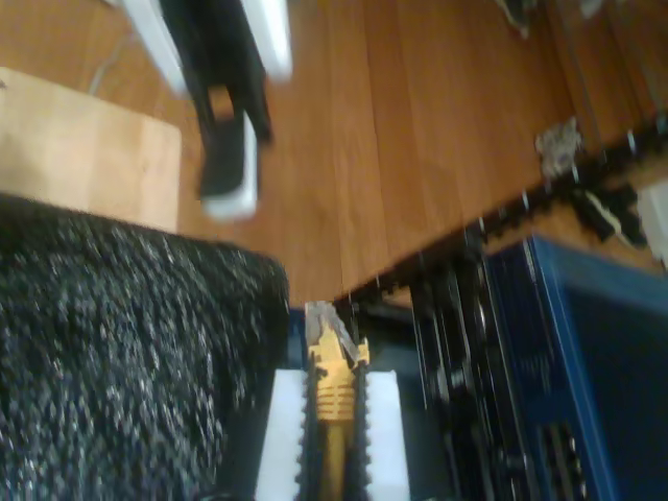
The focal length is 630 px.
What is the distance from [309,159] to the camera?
1.938m

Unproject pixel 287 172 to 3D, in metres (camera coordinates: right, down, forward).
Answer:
(-0.158, -0.221, 1.861)

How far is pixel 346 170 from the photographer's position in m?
2.021

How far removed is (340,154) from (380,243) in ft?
1.029

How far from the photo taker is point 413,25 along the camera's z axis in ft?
8.566

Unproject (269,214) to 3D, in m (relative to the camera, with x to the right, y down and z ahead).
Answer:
(-0.198, -0.093, 1.757)

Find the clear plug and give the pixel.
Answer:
(331, 323)

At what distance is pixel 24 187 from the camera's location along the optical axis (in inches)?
22.61

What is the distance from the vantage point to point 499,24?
121.92 inches

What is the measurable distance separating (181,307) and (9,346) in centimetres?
12.8

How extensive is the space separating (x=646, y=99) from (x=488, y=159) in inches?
31.30

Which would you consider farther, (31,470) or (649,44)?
(649,44)

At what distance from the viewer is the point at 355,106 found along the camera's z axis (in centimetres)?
217.2

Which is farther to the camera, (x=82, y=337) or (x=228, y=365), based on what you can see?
(x=228, y=365)

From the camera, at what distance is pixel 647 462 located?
463 millimetres

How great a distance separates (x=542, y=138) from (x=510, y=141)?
20.6 centimetres

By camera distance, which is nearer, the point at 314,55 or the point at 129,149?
the point at 129,149

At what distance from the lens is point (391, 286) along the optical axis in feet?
1.961
